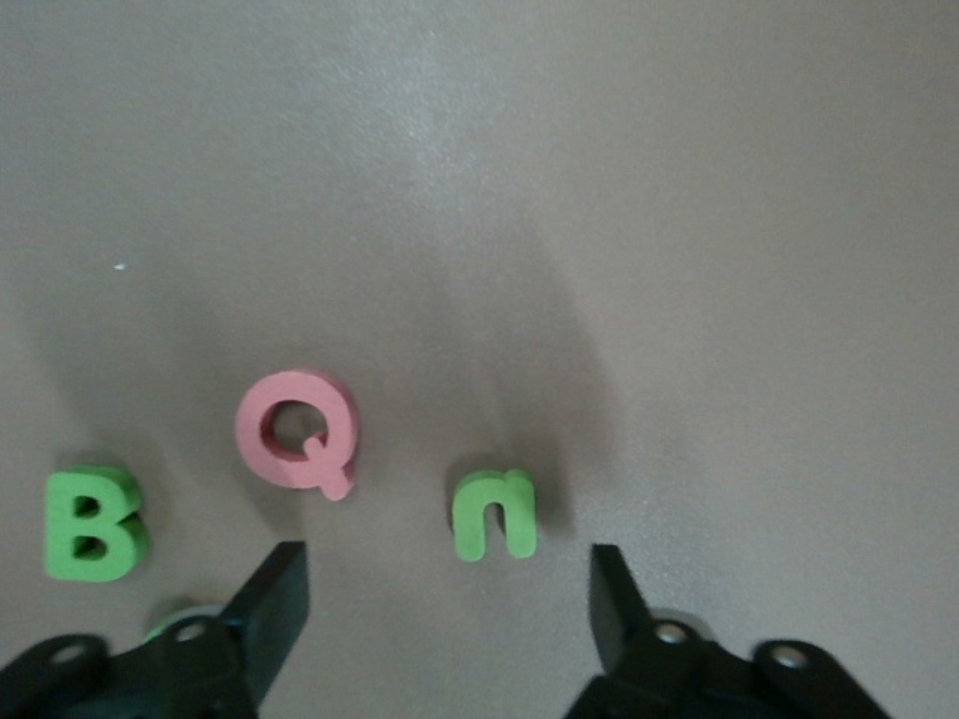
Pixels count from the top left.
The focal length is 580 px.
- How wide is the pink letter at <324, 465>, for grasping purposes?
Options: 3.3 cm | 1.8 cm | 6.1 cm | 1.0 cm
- 3.3 cm
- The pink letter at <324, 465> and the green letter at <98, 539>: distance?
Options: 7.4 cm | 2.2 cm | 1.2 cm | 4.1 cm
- 7.4 cm
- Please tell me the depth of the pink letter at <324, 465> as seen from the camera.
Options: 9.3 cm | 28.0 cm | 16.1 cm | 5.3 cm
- 16.1 cm
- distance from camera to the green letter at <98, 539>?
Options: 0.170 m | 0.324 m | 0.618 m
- 0.170 m
